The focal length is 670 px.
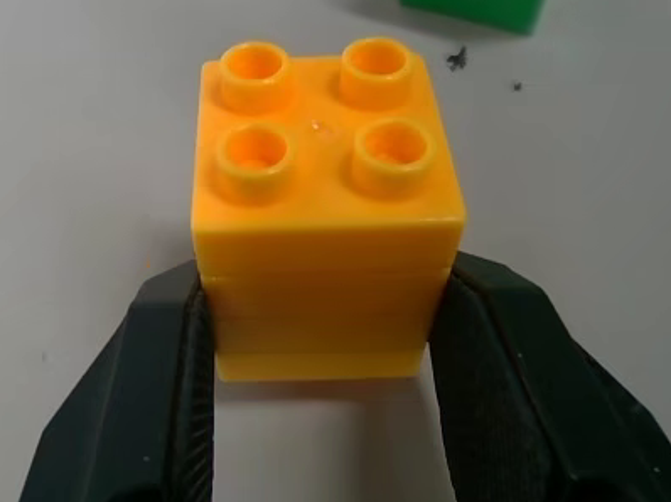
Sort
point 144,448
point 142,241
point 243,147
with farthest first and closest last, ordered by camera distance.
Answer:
1. point 142,241
2. point 243,147
3. point 144,448

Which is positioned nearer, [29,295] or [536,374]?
[536,374]

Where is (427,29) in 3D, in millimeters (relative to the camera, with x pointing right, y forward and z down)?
(20, 149, -49)

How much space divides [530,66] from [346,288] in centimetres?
8.3

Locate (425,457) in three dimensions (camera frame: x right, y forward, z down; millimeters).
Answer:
(12, 96, 29)

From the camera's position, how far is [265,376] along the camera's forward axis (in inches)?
3.96

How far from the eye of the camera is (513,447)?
0.068m

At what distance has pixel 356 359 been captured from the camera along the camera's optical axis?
10.3 centimetres

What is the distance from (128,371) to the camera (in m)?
0.068

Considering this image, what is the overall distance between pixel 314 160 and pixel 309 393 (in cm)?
3.6

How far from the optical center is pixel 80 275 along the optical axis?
11.2cm

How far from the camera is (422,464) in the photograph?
0.095 m

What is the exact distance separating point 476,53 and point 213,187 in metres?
0.088

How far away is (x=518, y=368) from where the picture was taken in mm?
70

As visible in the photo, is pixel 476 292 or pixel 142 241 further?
pixel 142 241

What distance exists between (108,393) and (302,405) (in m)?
0.038

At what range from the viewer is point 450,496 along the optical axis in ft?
0.305

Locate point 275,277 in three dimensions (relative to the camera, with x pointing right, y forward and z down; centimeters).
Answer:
(-0.8, 8.4, 0.3)

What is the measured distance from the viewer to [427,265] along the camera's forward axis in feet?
0.275

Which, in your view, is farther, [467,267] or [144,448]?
[467,267]

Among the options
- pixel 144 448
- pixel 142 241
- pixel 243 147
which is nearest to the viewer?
pixel 144 448

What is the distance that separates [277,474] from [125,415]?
3.7 cm

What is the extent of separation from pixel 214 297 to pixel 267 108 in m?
0.026
